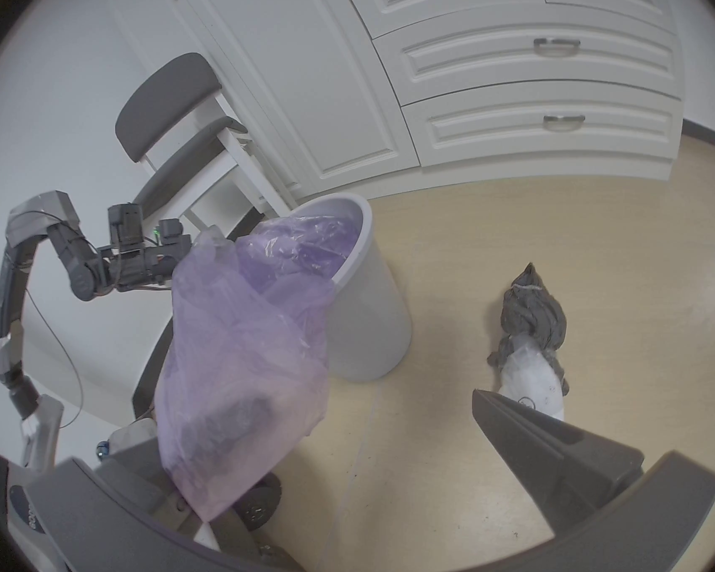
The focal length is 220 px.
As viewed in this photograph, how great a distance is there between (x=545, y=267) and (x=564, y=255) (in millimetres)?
55

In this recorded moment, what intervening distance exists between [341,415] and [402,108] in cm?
69.7

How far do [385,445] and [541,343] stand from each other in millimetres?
258

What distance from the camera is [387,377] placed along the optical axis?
13.68 inches

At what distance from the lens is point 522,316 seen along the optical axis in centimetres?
20.4

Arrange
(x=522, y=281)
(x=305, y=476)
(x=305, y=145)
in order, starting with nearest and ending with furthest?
(x=522, y=281)
(x=305, y=476)
(x=305, y=145)

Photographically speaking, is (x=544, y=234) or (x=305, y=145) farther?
(x=305, y=145)

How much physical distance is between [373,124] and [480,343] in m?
0.593

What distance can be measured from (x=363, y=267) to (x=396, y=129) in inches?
20.32

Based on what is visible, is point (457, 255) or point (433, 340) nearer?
point (433, 340)

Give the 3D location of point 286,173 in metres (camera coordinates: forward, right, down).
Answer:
(0.753, -0.270, -0.426)

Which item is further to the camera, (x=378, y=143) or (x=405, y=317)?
(x=378, y=143)

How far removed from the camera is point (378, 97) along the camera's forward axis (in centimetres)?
44.7

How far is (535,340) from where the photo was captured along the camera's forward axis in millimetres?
209

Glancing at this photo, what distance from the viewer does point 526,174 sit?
1.537 ft

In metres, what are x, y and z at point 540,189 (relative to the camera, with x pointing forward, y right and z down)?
(0.425, 0.472, -0.253)

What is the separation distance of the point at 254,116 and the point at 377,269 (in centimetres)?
74.3

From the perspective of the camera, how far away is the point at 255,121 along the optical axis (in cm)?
59.0

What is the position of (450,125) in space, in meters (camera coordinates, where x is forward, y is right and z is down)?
(0.447, 0.232, -0.407)

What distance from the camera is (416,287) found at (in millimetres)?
434

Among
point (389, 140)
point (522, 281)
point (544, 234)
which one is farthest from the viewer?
point (389, 140)

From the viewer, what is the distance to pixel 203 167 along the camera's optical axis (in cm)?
33.8

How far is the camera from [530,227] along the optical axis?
0.380 metres
